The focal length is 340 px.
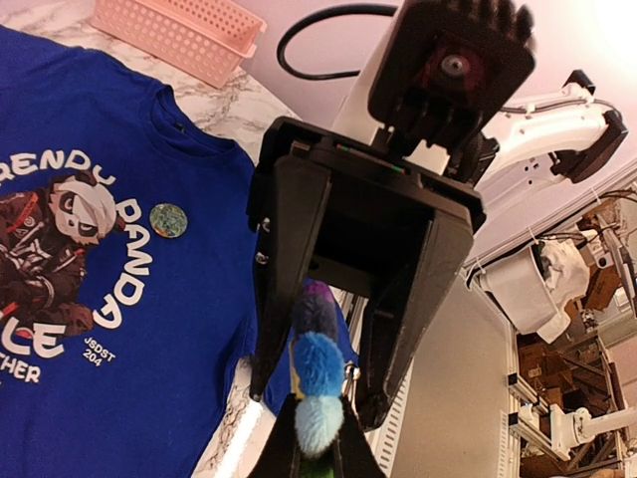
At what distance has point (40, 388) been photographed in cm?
19.2

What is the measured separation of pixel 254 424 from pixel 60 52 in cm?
54.2

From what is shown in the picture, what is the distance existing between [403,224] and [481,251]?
753 millimetres

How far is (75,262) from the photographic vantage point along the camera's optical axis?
10.24 inches

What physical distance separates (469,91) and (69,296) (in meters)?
0.323

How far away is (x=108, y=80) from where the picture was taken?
1.246 feet

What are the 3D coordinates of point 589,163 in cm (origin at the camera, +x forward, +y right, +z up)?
(30.3, 32.2, 8.2)

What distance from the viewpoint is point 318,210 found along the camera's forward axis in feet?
0.369

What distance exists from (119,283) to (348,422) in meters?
0.284

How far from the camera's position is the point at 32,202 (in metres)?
0.254

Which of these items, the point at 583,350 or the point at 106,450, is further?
the point at 583,350

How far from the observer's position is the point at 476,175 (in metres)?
0.245

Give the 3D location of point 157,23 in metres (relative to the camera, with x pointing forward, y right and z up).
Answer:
(0.419, -0.245, 0.327)

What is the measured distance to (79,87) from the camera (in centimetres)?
34.2

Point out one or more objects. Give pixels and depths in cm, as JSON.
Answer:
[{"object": "brooch", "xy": [168, 221], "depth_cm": 34.7}]

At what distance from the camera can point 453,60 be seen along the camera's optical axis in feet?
0.270

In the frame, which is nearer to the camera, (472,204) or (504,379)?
(472,204)

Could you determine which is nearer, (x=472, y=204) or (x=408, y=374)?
(x=472, y=204)
